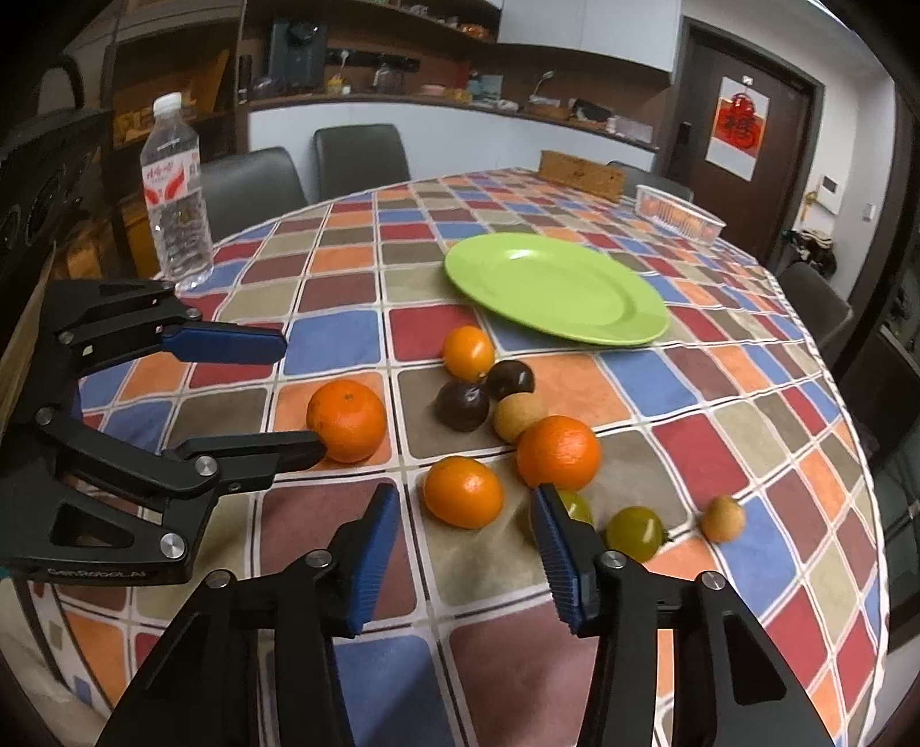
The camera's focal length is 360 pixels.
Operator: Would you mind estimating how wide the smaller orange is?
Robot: Roughly 35 mm.
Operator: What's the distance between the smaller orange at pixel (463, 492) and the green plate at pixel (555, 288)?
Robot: Roughly 250 mm.
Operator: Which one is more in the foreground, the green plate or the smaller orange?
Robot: The smaller orange.
